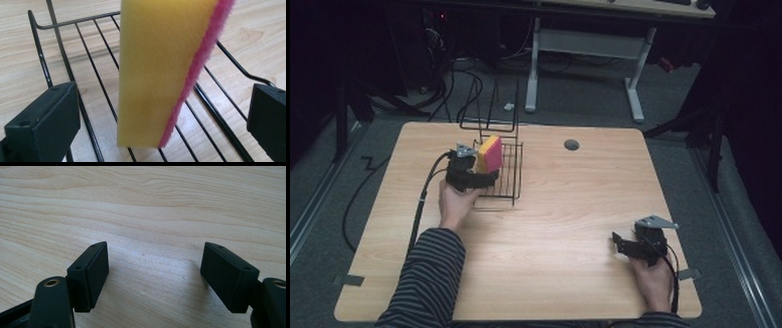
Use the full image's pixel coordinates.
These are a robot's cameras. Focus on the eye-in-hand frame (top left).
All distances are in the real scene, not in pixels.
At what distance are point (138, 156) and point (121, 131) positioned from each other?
0.059 metres

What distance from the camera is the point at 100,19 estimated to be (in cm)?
26.1

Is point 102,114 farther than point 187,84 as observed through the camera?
Yes

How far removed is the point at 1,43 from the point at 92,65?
0.326 feet

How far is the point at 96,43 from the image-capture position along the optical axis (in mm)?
236

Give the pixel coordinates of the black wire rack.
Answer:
(90, 131)

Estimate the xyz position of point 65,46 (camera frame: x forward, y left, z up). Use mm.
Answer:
(229, 81, 36)

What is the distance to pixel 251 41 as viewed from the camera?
0.266 meters

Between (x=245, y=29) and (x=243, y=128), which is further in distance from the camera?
(x=245, y=29)

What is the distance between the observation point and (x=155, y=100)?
0.298 feet

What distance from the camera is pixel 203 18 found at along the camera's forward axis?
2.31 inches

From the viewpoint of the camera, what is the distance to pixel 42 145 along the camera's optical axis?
6.7 cm

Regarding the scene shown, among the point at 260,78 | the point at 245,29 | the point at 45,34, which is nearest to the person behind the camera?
the point at 260,78

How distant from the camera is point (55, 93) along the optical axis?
8.3cm

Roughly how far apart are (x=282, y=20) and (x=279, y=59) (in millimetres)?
83

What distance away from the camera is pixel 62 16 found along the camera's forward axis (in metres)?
0.257

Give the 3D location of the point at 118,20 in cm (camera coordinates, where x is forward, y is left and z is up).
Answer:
(26.3, 3.0, 7.3)

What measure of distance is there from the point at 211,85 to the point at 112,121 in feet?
0.342
